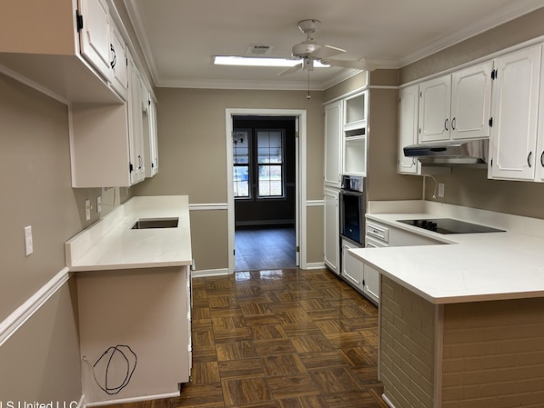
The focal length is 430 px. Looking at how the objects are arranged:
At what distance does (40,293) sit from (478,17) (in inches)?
125

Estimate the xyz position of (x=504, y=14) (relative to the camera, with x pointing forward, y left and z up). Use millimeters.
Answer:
(2845, -1550, 1262)

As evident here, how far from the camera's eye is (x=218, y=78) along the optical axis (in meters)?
5.12

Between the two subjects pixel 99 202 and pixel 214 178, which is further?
pixel 214 178

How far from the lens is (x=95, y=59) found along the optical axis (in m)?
1.63

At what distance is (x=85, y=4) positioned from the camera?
1.51 meters

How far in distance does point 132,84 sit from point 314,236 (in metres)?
3.43

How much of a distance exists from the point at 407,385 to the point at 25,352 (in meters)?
1.77

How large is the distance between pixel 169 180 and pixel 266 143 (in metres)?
4.29

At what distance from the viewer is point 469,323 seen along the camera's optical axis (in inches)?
74.5

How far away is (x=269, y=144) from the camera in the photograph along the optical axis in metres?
9.24

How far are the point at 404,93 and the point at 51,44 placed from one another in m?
3.53

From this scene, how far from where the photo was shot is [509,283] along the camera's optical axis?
185 centimetres

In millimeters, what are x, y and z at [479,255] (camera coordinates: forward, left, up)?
(2367, -1158, -289)

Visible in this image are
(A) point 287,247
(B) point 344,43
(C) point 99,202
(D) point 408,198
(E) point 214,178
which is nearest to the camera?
(C) point 99,202

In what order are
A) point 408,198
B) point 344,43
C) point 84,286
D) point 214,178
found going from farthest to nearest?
1. point 214,178
2. point 408,198
3. point 344,43
4. point 84,286

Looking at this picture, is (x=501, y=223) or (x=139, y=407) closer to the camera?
(x=139, y=407)

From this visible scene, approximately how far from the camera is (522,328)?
1.93 metres

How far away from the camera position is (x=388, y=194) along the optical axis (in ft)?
14.3

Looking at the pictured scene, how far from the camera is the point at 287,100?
546cm

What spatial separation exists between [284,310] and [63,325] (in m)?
2.35

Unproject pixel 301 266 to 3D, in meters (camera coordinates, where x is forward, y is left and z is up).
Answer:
(5.66, -0.39, -0.83)

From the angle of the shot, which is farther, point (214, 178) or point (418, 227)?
point (214, 178)
